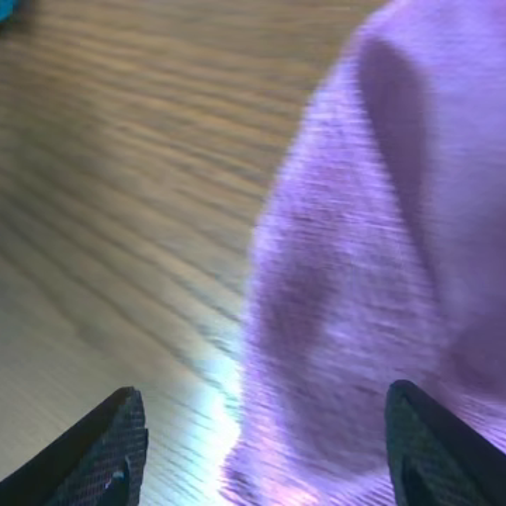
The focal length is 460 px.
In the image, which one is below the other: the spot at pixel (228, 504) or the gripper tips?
the spot at pixel (228, 504)
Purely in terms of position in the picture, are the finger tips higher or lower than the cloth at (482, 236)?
lower
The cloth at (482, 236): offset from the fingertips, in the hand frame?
right 6.5 centimetres, up 2.1 centimetres and forward 4.8 centimetres
